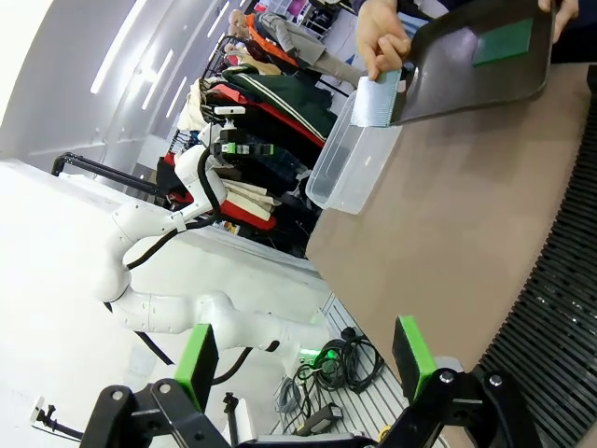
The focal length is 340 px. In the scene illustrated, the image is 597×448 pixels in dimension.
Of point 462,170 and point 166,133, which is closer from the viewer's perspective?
point 462,170

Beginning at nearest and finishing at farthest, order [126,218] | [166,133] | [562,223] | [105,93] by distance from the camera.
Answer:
[562,223], [126,218], [105,93], [166,133]

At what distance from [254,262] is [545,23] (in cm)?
193.3

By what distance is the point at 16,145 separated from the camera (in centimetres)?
163.6

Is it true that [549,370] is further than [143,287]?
No

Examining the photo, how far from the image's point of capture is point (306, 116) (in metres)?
1.823

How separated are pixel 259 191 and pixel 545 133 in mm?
1776

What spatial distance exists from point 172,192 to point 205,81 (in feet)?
2.413

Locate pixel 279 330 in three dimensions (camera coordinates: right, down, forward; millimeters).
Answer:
(-58, 286, 945)

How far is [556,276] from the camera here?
308 mm

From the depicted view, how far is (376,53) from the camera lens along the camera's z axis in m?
0.424

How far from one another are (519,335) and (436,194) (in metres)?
0.332

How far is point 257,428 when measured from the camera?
111.8 centimetres

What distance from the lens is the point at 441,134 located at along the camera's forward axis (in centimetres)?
63.4

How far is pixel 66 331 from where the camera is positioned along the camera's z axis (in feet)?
5.990

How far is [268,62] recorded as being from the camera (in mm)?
3470

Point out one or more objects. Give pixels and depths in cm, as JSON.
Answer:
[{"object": "green board", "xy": [504, 42], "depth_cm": 40.2}]

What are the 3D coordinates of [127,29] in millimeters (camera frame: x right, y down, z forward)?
(-1698, -1998, 2582)
